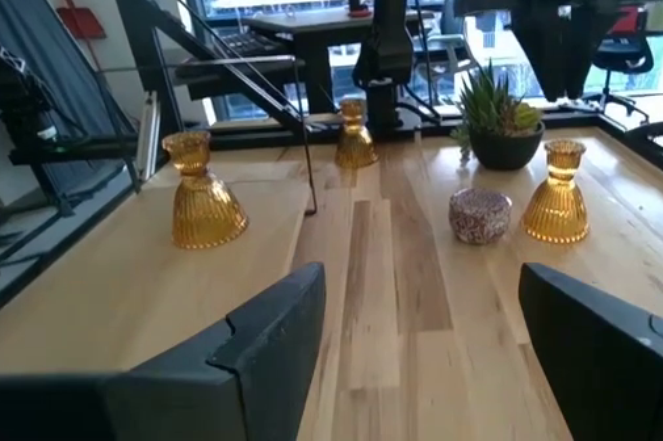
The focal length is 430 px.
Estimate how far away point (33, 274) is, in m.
0.429
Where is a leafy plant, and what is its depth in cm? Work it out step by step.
Position in the image: (500, 114)
Edge pixels: (476, 70), (500, 134)
Span in pixels = sqrt((500 - 476)^2 + (134 - 70)^2) = 68 px
True span ≈ 9.1 cm
Distance from the camera = focal length * true span / span in pixels = 430 * 9.1 / 68 = 57.5 cm
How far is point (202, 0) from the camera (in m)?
3.202
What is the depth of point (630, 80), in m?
3.484
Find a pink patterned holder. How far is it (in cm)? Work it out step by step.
Position in the image: (479, 206)
Edge pixels: (449, 216), (510, 216)
Span in pixels = 510 - 449 = 61 px
True span ≈ 6.0 cm
Distance from the camera = focal length * true span / span in pixels = 430 * 6.0 / 61 = 42.3 cm
